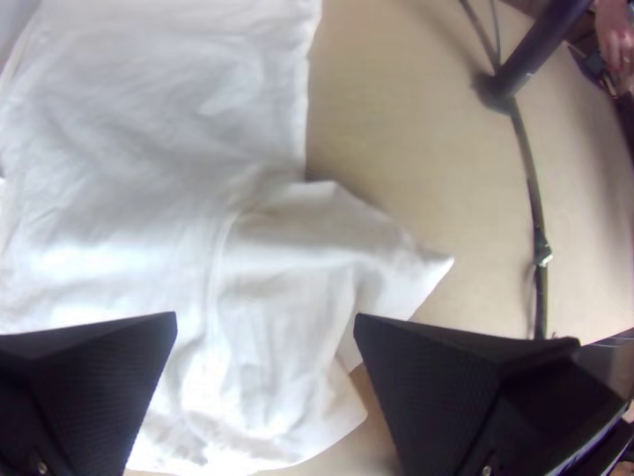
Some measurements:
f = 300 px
What's the front-to-back distance from the spot at (162, 316) to the spot at (201, 308), relative to the camera (cm)? Don't use digits. seven centimetres
Guess how far the spot at (121, 362) is from the lens. Use cm. Don't use digits. six centimetres
distance from camera to the spot at (247, 431) (cm)? Don't use digits. sixteen centimetres
